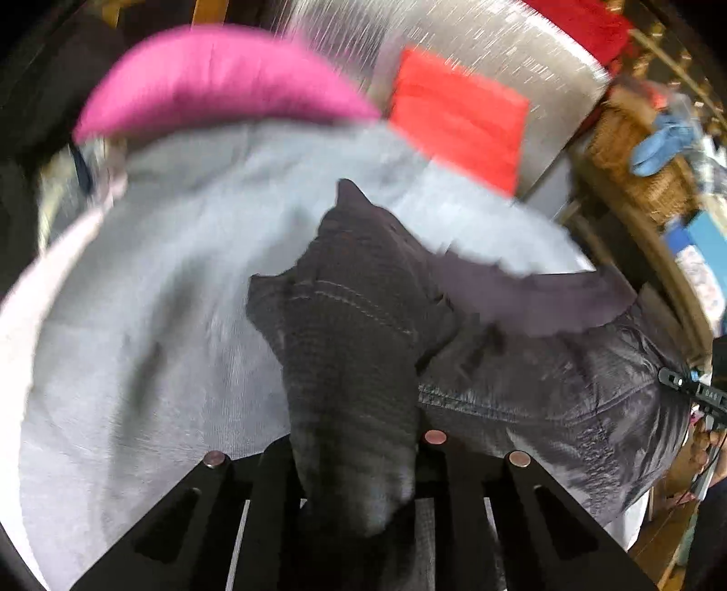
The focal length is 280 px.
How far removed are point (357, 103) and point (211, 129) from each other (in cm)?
20.1

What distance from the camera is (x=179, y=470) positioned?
0.465 feet

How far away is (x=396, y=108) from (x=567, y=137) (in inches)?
23.65

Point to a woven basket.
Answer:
(615,138)

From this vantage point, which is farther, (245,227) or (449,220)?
(449,220)

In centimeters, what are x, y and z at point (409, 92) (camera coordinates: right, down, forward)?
(11.4, -53.8, 51.7)

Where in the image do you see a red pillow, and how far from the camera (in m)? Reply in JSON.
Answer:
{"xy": [459, 113], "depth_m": 0.533}

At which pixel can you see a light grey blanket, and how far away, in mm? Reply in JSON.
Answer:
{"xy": [150, 328], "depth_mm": 187}

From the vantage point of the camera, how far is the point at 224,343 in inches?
8.14

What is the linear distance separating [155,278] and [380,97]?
2.489ft

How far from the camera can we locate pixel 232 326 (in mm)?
217

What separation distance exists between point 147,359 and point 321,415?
187 mm

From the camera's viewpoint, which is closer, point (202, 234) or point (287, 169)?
point (202, 234)

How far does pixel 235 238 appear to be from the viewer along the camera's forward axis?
10.51 inches

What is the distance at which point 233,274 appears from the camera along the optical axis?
244mm

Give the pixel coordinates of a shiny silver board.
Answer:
(500, 41)

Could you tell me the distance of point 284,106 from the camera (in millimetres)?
262

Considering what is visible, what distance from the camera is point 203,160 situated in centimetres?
28.6

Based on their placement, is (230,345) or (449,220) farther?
(449,220)

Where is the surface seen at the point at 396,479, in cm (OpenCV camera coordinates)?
(0.9, 4.6, 6.7)

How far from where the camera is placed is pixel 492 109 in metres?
0.536

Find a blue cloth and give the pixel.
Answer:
(658, 141)

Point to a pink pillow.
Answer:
(218, 82)
